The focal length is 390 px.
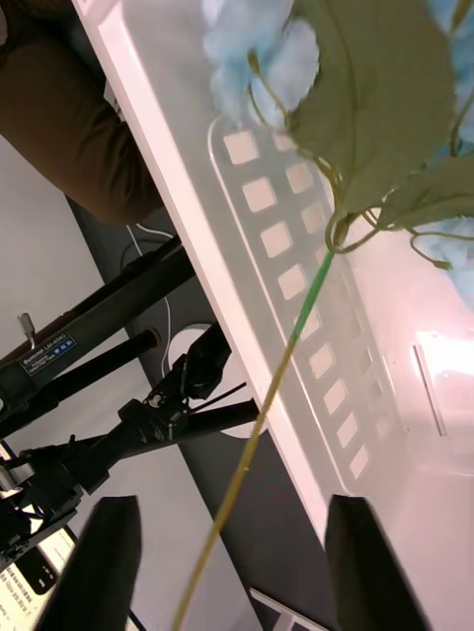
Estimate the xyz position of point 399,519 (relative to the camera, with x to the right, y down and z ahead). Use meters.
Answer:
(0.111, 0.138, 0.260)

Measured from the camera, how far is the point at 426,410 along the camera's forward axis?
10.73 inches

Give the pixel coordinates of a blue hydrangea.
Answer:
(262,53)

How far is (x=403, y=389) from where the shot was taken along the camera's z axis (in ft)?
0.908

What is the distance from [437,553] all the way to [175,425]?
0.304 meters

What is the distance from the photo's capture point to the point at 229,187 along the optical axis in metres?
0.195

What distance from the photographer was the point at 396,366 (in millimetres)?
272

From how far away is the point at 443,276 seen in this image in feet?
0.745

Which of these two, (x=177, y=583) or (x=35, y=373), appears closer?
(x=35, y=373)

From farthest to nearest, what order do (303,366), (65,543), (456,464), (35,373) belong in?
(65,543)
(35,373)
(456,464)
(303,366)

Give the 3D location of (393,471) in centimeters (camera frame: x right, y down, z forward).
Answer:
(11.4, 11.2, 27.6)

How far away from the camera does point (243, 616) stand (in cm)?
206.6

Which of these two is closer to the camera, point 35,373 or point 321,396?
point 321,396

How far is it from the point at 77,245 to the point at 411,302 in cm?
145.2

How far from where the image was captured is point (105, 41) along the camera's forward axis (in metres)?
0.167

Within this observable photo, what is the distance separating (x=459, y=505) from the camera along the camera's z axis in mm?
254

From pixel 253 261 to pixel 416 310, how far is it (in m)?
0.116

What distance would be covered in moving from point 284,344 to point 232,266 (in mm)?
53
